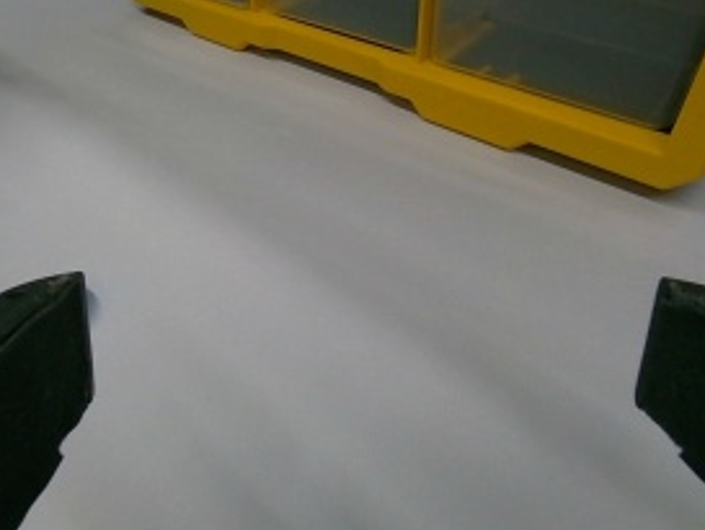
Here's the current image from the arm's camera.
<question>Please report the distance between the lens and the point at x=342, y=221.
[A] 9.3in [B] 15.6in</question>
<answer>[A] 9.3in</answer>
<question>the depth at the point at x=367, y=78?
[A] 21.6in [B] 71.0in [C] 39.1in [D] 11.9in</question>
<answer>[D] 11.9in</answer>
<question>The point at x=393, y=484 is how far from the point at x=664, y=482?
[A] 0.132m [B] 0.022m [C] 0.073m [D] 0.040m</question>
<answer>[C] 0.073m</answer>
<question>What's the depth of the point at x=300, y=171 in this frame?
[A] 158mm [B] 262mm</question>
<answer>[B] 262mm</answer>
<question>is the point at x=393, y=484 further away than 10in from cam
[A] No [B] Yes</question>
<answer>[A] No</answer>
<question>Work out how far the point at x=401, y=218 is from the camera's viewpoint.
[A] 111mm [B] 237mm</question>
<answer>[B] 237mm</answer>
